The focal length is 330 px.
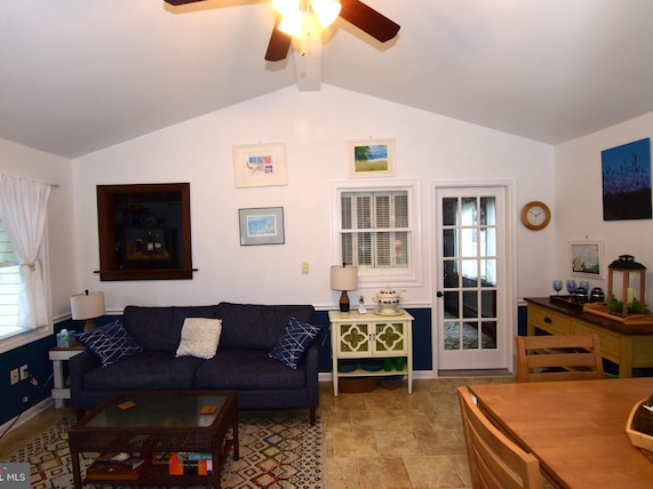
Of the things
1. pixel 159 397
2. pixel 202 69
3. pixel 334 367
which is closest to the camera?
pixel 159 397

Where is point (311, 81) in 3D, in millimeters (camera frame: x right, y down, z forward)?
(-151, -1600, 3190)

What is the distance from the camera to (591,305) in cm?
275

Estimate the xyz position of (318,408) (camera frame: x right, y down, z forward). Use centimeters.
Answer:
(-8, 146, 290)

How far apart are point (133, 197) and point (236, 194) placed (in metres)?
1.18

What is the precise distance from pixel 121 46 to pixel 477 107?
292 centimetres

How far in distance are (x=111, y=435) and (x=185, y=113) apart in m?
2.82

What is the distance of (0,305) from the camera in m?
2.65

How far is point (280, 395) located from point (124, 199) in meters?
2.71

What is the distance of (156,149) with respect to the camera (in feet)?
11.2

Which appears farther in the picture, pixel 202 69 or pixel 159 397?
pixel 202 69

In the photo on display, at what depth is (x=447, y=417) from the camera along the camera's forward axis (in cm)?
272

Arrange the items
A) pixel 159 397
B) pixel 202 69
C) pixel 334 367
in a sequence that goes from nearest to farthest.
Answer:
pixel 159 397 < pixel 202 69 < pixel 334 367

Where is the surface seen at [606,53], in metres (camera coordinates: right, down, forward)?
(1.70, -1.17, 2.03)

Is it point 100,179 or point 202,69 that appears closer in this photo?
point 202,69

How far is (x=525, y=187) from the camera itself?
348 centimetres

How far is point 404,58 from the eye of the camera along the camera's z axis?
264 centimetres

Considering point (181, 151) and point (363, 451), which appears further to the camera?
point (181, 151)

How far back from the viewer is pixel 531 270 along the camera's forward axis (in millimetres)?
3515

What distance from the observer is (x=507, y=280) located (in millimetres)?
3539

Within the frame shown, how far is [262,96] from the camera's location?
341 centimetres

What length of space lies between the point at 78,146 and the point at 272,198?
6.54ft

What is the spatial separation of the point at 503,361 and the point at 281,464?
2665 millimetres
